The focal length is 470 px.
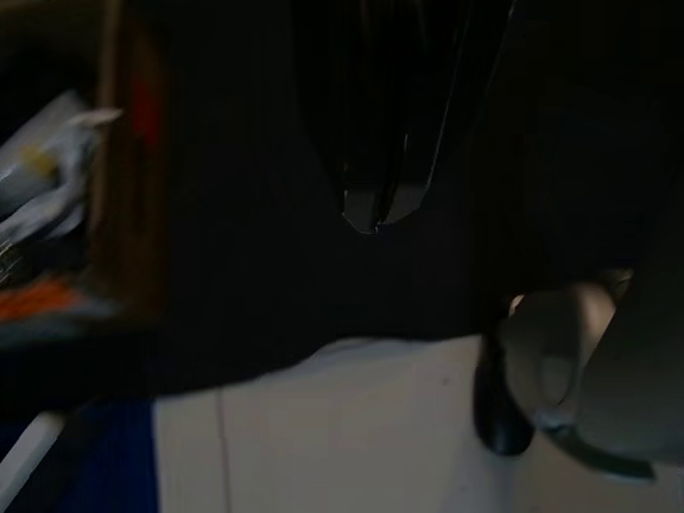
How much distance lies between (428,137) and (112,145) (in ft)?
1.19

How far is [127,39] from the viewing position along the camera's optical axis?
42.6 centimetres

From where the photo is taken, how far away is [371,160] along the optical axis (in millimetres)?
74

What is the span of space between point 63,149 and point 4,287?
11.2 cm

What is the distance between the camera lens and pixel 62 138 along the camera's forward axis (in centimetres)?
35.6

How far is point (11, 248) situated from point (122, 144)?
0.12 meters

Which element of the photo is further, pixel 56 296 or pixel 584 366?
pixel 56 296

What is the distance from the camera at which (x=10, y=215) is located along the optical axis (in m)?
0.37

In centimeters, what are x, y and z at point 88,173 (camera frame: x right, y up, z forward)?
(-19.8, 6.4, 36.3)

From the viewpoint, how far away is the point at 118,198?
0.37 meters

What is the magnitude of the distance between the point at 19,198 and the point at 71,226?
46 mm

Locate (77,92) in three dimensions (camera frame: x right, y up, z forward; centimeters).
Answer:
(-24.1, 15.0, 42.6)

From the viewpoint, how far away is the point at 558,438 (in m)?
0.26

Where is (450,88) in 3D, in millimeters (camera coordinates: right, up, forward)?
(15, 23, 65)

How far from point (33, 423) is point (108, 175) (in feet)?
0.63

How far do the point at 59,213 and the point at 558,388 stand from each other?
1.228 feet

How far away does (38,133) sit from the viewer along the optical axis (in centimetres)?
36.1

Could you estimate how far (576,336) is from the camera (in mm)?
233

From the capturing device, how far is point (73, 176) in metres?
0.36
